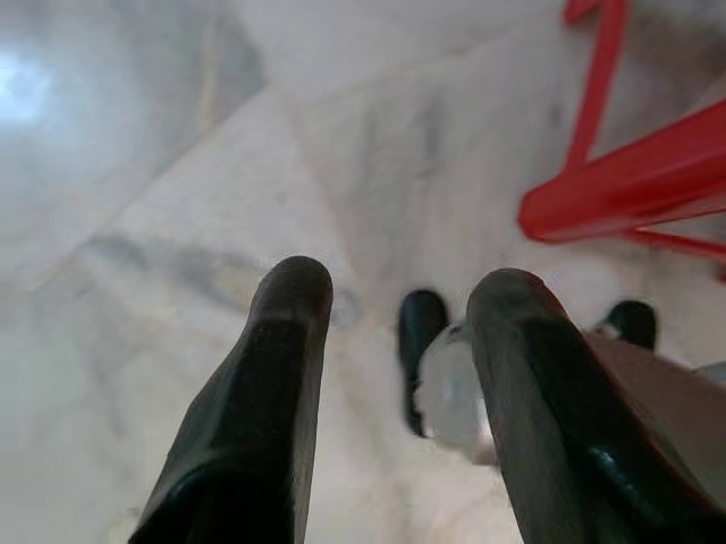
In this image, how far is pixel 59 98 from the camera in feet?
2.050

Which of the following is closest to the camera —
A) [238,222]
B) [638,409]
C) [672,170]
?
[638,409]

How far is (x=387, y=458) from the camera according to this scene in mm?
632

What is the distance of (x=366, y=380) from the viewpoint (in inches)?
24.93

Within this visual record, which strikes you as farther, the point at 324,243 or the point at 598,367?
the point at 324,243

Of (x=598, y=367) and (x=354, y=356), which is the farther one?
(x=354, y=356)

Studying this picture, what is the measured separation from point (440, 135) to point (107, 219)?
47.4cm

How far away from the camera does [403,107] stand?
62.4 cm

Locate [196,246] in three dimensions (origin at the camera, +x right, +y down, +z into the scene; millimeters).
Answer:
(-236, -34, 629)

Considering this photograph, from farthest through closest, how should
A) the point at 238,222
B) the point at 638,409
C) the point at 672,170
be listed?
the point at 238,222, the point at 672,170, the point at 638,409

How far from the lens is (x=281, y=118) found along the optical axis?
2.045 feet

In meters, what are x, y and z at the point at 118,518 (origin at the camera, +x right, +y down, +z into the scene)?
(-0.348, 0.345, 0.631)

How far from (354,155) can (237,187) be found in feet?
0.543

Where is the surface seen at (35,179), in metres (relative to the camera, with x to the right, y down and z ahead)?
(-0.462, -0.127, 0.629)

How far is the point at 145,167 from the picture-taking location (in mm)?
626

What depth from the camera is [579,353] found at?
0.226 feet

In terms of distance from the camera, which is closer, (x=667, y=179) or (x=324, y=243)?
(x=667, y=179)

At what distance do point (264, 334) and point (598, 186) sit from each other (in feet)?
1.522

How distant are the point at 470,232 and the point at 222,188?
0.344 m

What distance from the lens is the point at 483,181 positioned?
627mm

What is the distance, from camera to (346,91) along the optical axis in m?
0.623

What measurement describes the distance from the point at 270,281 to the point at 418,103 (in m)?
0.584

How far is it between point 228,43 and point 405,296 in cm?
42.1
